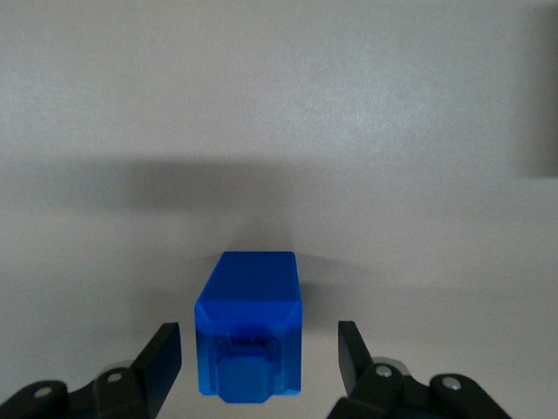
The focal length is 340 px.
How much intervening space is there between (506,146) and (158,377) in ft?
0.701

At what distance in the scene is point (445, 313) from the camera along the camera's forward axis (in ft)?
0.695

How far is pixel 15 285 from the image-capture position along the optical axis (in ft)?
0.675

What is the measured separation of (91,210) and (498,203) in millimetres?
243

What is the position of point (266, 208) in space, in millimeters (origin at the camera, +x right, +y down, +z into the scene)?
(-10, -1, 199)

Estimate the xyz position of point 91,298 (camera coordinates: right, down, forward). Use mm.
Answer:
(-120, 55, 208)

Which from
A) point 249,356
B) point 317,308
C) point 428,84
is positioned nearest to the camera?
point 249,356

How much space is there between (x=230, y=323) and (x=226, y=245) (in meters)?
0.074

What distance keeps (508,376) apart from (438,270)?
91 millimetres

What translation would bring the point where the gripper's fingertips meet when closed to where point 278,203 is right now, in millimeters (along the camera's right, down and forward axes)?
(7, -57, 44)

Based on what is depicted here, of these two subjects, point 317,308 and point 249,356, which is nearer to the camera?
point 249,356

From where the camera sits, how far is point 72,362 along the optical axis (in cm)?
21.5

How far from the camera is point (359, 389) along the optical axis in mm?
92

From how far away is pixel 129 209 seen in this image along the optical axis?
0.651 feet

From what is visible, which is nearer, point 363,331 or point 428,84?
point 428,84

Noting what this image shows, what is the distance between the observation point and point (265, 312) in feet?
0.448

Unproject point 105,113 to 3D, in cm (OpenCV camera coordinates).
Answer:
(-10.0, -5.4, 18.9)

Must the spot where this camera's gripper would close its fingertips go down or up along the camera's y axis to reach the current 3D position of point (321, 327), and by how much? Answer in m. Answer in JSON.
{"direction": "down", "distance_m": 0.021}

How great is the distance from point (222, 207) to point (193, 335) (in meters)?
0.085

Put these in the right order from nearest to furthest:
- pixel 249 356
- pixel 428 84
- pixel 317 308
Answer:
pixel 249 356
pixel 428 84
pixel 317 308

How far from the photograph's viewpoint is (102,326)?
0.692 ft

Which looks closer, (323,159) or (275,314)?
(275,314)

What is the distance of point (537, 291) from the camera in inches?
8.27

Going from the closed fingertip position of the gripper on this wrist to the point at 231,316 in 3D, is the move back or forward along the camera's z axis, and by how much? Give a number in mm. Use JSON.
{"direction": "back", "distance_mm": 20}

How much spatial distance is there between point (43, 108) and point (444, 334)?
277 mm

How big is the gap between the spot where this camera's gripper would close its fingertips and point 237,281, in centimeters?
2.3

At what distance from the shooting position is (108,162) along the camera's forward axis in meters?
0.194
